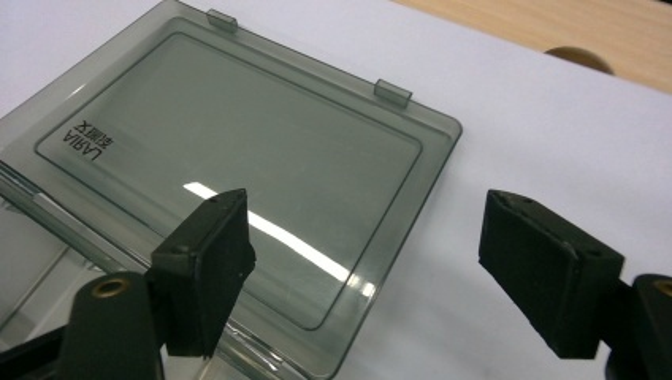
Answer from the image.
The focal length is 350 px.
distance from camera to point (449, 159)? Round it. 18 centimetres.
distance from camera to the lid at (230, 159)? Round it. 19 centimetres.
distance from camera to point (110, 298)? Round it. 6 centimetres.
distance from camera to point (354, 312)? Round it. 16 centimetres.
